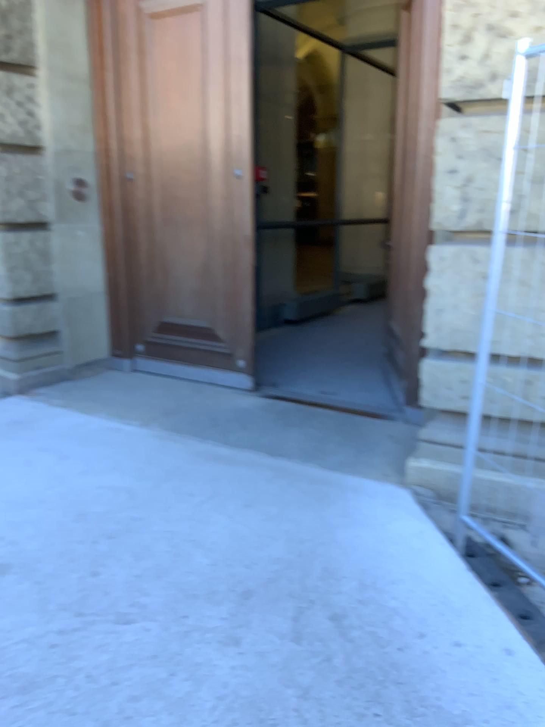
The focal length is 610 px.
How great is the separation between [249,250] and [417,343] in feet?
4.71

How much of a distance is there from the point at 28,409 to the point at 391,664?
9.68ft

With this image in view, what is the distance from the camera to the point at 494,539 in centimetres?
241

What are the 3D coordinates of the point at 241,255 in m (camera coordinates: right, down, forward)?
(-0.22, -0.71, 4.11)

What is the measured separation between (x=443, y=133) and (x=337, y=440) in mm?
1670

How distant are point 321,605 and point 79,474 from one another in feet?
4.94

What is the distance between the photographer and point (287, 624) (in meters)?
2.01

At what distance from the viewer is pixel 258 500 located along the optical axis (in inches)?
110

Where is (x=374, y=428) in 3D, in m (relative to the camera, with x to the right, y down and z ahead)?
(0.59, 0.40, 3.59)

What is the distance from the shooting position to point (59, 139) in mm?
4289

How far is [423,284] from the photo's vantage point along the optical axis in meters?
2.85

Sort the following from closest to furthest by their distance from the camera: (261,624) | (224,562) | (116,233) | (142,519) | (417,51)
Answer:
1. (261,624)
2. (224,562)
3. (142,519)
4. (417,51)
5. (116,233)

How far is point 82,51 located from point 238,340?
91.2 inches

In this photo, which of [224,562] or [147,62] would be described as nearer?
[224,562]

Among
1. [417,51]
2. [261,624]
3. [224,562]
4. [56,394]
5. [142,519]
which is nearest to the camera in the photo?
[261,624]

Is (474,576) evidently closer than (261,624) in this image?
No

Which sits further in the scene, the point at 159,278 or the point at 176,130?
the point at 159,278

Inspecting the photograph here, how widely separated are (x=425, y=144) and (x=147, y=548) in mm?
2329

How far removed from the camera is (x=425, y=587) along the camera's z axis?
218cm

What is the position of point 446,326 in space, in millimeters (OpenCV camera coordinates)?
(751, -152, 2672)

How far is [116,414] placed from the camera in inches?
151

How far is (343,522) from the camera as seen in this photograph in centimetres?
259

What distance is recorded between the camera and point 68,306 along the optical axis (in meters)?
4.56
